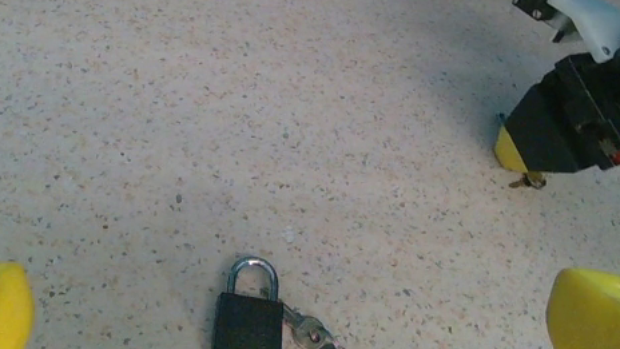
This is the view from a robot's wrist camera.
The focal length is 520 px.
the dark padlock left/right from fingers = Left 1.8 centimeters.
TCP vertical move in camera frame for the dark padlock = Down.
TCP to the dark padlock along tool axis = 10.0 centimeters.
